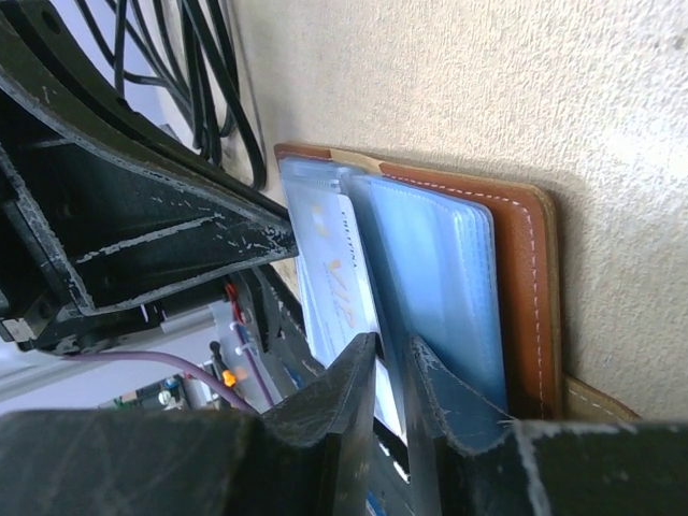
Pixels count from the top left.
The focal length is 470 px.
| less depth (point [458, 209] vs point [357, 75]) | point [458, 209] |
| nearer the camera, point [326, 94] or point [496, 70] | point [496, 70] |
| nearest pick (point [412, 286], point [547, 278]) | point [547, 278] |
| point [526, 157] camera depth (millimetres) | 87 |
